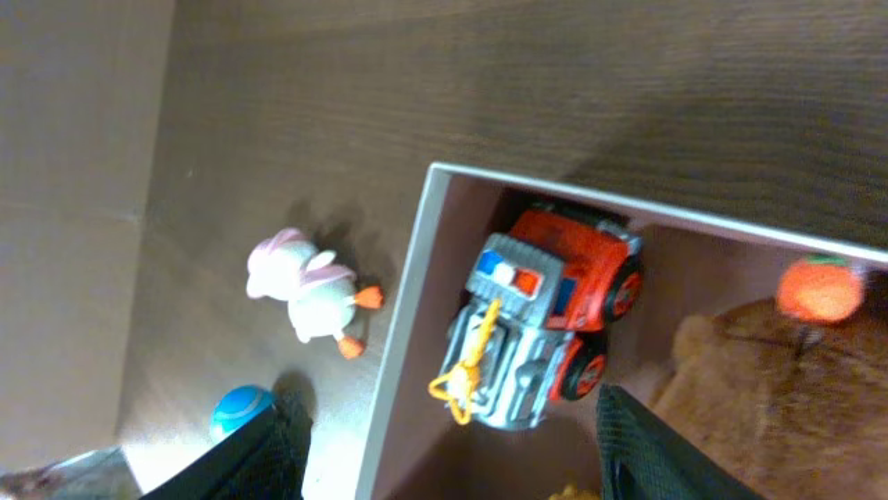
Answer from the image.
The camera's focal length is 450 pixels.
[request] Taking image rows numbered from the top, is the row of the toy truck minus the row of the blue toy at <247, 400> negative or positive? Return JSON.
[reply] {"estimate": "negative"}
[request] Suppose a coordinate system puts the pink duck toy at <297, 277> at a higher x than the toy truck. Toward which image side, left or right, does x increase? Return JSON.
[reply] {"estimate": "left"}
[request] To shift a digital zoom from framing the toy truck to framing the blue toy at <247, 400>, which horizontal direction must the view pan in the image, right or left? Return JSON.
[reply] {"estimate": "left"}
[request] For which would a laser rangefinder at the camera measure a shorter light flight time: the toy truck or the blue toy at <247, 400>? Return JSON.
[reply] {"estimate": "the toy truck"}
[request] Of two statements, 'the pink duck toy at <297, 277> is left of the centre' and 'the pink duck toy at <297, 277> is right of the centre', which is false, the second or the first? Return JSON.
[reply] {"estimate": "the second"}
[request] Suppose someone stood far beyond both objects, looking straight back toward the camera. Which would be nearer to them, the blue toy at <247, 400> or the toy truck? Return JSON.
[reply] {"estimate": "the blue toy"}
